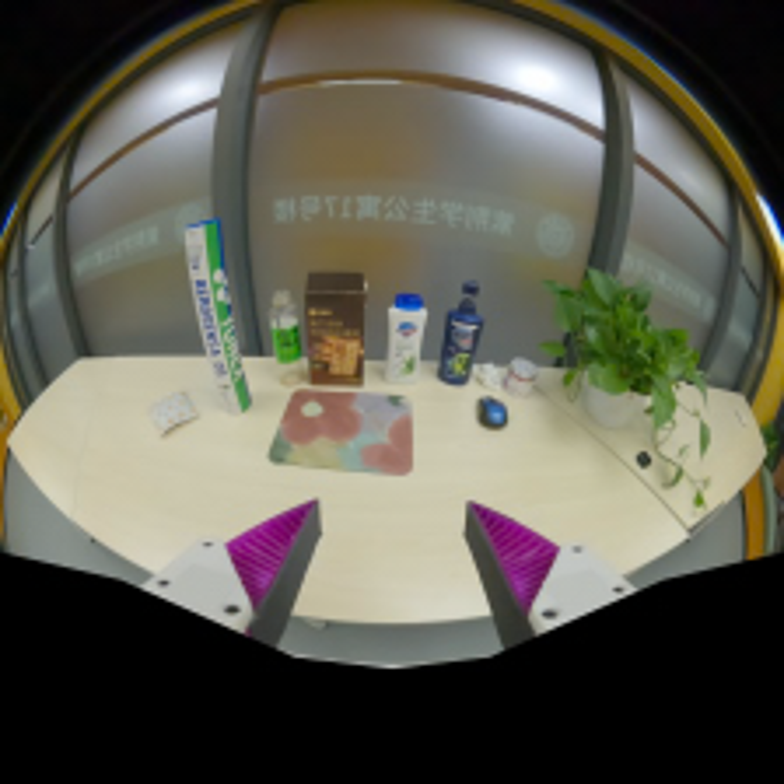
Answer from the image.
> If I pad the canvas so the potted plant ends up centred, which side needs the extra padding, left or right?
Right.
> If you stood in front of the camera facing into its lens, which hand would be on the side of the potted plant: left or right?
Left.
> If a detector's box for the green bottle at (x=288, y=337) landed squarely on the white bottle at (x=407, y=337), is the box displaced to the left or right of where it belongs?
Right.
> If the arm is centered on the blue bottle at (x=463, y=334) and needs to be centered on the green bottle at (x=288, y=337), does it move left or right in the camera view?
Left.
